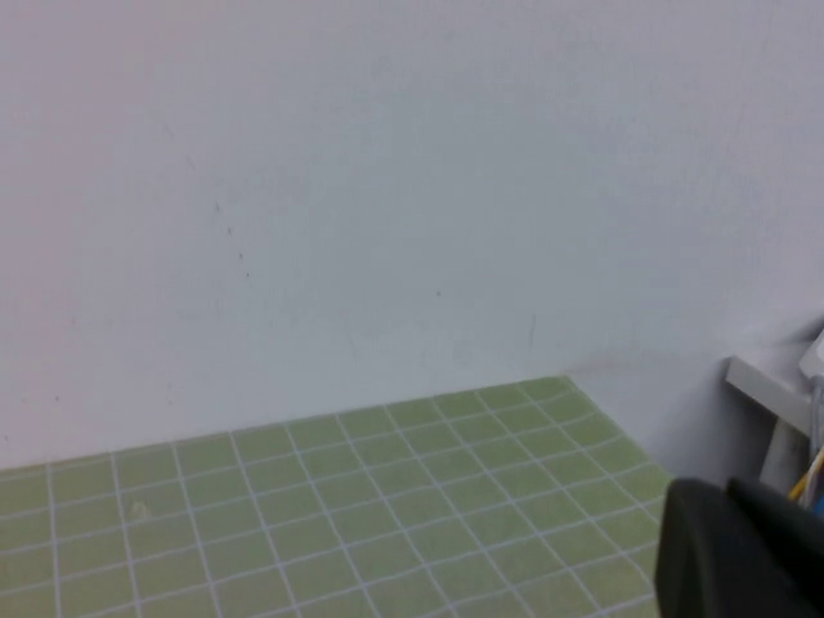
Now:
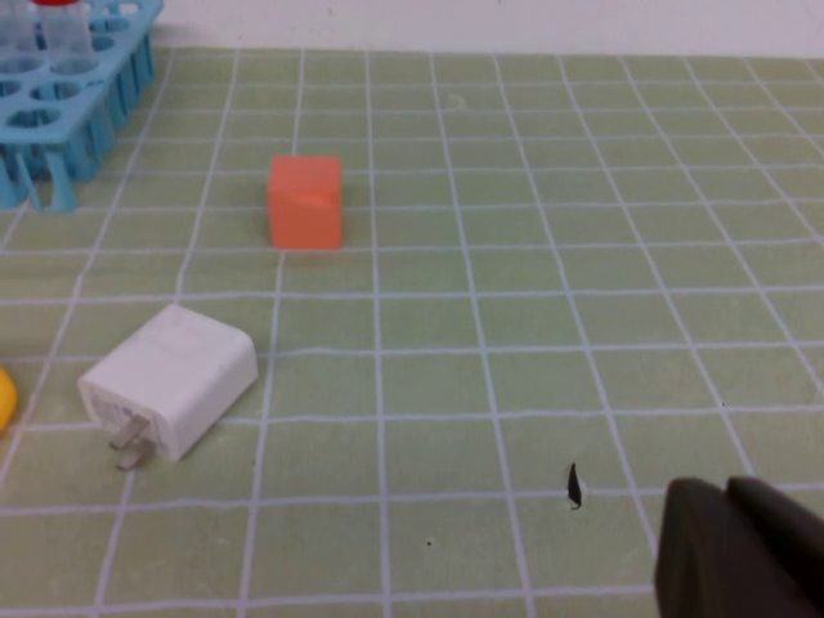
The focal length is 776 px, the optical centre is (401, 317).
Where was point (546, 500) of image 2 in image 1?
out of view
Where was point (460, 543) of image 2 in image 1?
out of view
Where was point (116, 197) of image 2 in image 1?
out of view
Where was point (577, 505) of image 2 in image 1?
out of view
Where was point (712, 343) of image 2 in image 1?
out of view
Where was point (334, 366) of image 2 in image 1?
out of view
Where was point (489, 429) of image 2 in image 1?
out of view
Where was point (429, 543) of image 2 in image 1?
out of view
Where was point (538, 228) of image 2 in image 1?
out of view
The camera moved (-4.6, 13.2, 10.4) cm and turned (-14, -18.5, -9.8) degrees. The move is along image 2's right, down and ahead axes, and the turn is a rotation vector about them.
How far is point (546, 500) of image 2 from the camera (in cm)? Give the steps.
In image 1: out of view, so can't triangulate
Depth by eye ≈ 30.9 cm
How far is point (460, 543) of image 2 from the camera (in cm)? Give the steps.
In image 1: out of view, so can't triangulate
Depth by eye ≈ 29.3 cm
